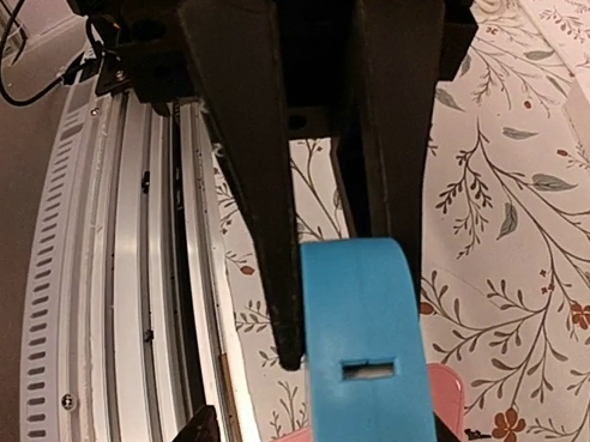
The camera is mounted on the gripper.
<question>How far away does point <198, 350> sit from the point where this was shot, in millimetres?</question>
<answer>225</answer>
<question>How far away does point <217, 88> sit from the point where this was shot, in millimetres?</question>
<answer>72</answer>
<question>How far away does point <411, 64> sit from the point where this was shot, in millimetres?</question>
<answer>75</answer>
<question>How far away does point <7, 241> sit from the point where this was shot, in millimetres?</question>
<answer>307</answer>
<question>How far away does point <313, 209> sit from the point where this was shot, in millimetres?</question>
<answer>255</answer>
<question>How far away does point <42, 278> sit from the point where this was shot, in millimetres?</question>
<answer>275</answer>
